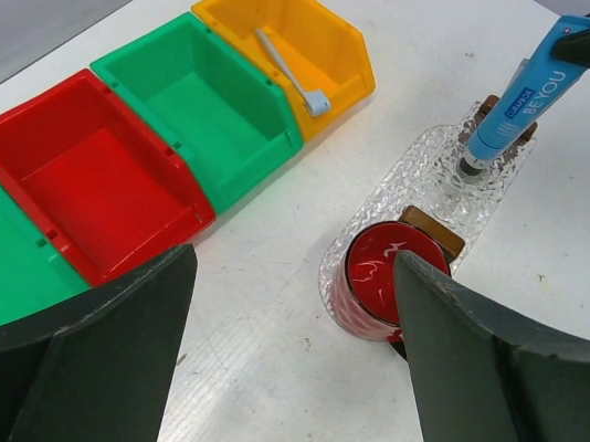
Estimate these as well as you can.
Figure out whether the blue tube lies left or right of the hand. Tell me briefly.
The blue tube is positioned to the gripper's right.
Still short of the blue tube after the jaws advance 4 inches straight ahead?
yes
